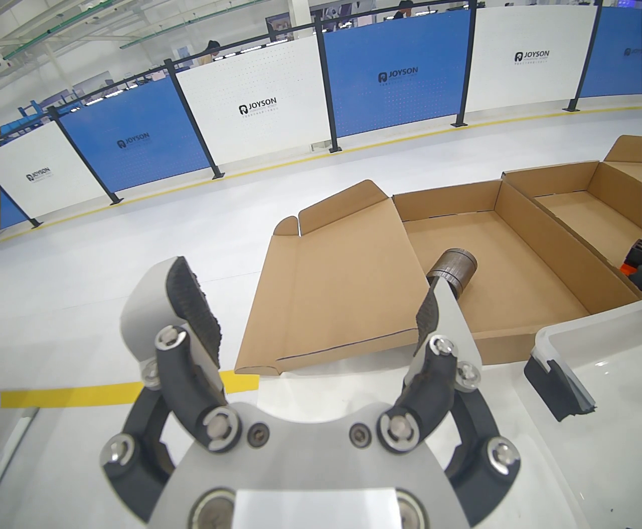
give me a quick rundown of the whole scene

A two-finger gripper is open in the foreground, with open boxes and a dark cylindrical part just beyond it. A white bin edge is at the lower right. Behind that is a shiny white floor with yellow lines and a row of blue and white JOYSON barrier panels.

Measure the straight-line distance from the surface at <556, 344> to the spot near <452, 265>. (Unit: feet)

0.5

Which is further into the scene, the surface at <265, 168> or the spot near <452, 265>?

surface at <265, 168>

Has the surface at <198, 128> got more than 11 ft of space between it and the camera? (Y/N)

N

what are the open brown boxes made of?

They look like cardboard.

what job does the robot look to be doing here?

It looks like a pick or place task, with the gripper held open near a dark cylindrical part.

